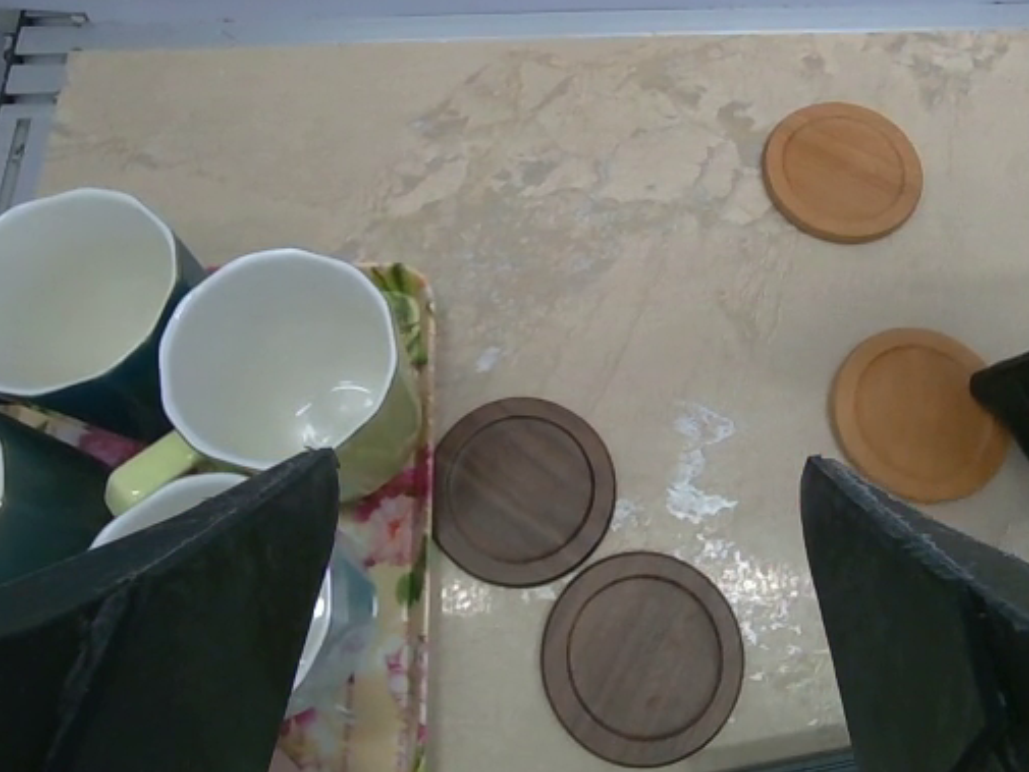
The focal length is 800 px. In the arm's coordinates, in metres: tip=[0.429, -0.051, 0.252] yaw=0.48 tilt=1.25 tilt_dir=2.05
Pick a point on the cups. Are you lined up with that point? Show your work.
Cups: pixel (284, 357)
Spot straight below the gripper: (581, 599)
Error right in the image ≈ -0.126 m
Error up in the image ≈ 0.090 m
Image right, in the arm's axes = (cos(yaw), sin(yaw)) = (cos(0.48), sin(0.48)) = (0.887, 0.462)
Image up, in the arm's axes = (-sin(yaw), cos(yaw)) = (-0.462, 0.887)
Move = error right × image right + error up × image up = -0.126 × (0.887, 0.462) + 0.090 × (-0.462, 0.887) = (-0.153, 0.022) m
New position = tip + move = (0.429, -0.051) + (-0.153, 0.022) = (0.276, -0.029) m
Length of the move = √((-0.153)² + 0.022²) = 0.155 m
Lined up (within 0.02 m)? 0.155 ≥ 0.02, so no
